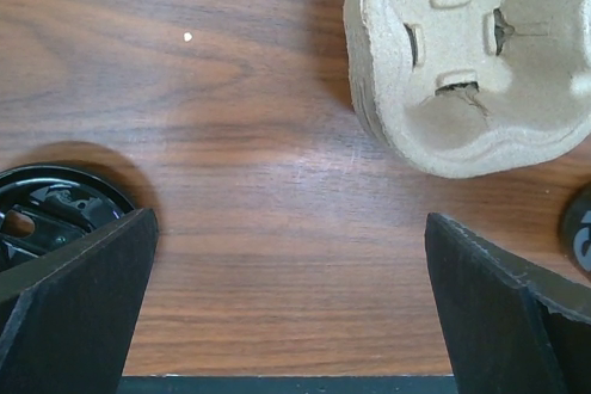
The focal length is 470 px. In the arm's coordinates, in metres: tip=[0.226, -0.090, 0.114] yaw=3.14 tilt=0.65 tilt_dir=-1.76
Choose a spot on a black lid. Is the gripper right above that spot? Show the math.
Black lid: pixel (29, 209)
Going straight down, the gripper lands at: (269, 153)
Gap right in the image ≈ -0.119 m
Gap up in the image ≈ -0.022 m
Image right, in the arm's axes = (cos(yaw), sin(yaw)) = (cos(3.14), sin(3.14)) = (-1.000, 0.002)
Image up, in the arm's axes = (-sin(yaw), cos(yaw)) = (-0.002, -1.000)
Move = gap right · image right + gap up · image up = -0.119 · (-1.000, 0.002) + (-0.022) · (-0.002, -1.000) = (0.119, 0.022) m
Target = tip + move = (0.226, -0.090) + (0.119, 0.022) = (0.345, -0.068) m
Length of the move = √(0.119² + 0.022²) = 0.121 m
Lined up (within 0.02 m)? 0.121 ≥ 0.02, so no
